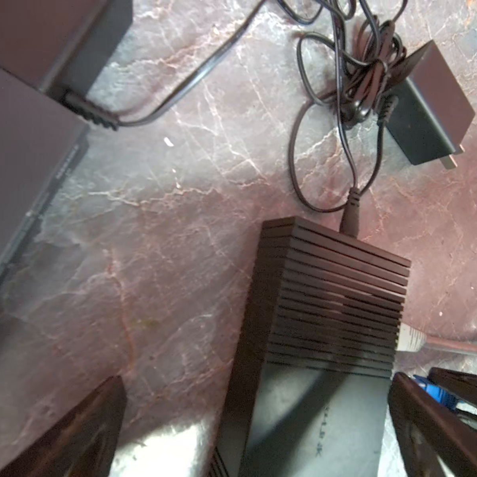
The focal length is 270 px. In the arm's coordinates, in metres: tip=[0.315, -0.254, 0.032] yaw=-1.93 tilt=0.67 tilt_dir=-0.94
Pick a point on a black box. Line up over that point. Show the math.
Black box: pixel (303, 421)
Spot straight below the gripper: (254, 392)
Gap right in the picture ≈ 0.018 m
Gap up in the picture ≈ -0.012 m
Picture right, in the arm's axes = (cos(yaw), sin(yaw)) = (cos(-1.93), sin(-1.93)) = (-0.352, -0.936)
Picture up, in the arm's axes = (-sin(yaw), cos(yaw)) = (0.936, -0.352)
Move = gap right * picture right + gap up * picture up = 0.018 * (-0.352, -0.936) + (-0.012) * (0.936, -0.352) = (-0.018, -0.013) m
Goal = tip + move = (0.315, -0.254) + (-0.018, -0.013) = (0.297, -0.267) m
Length of the move = sqrt((-0.018)^2 + (-0.013)^2) = 0.022 m
Lined up before the move (within 0.02 m)? 0.022 >= 0.02, so no
